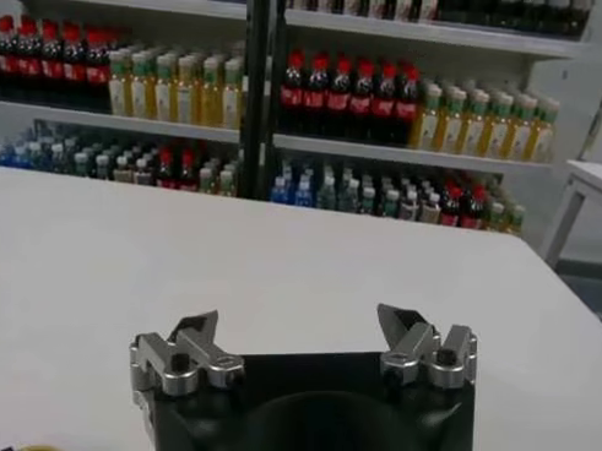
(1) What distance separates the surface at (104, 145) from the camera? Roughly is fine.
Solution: The depth is 59 inches.
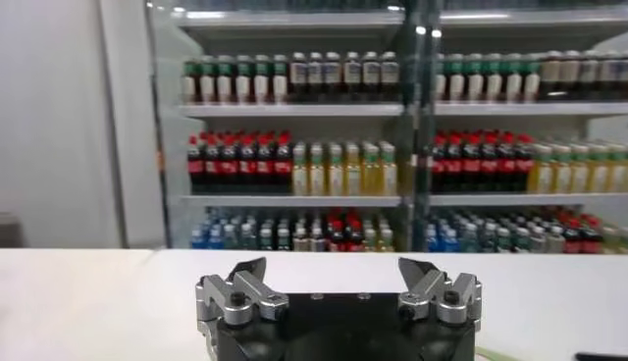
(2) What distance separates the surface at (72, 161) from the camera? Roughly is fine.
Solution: The depth is 75 inches.
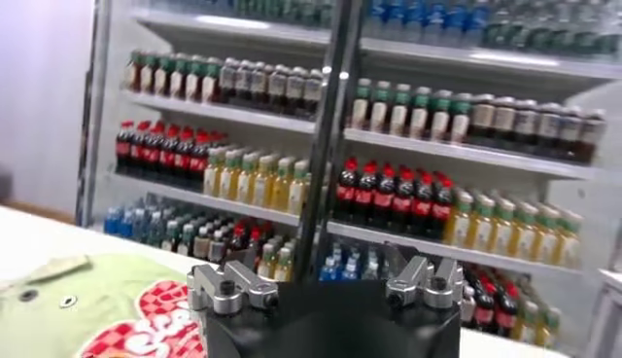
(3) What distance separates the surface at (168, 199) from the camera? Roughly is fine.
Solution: The depth is 62 inches.
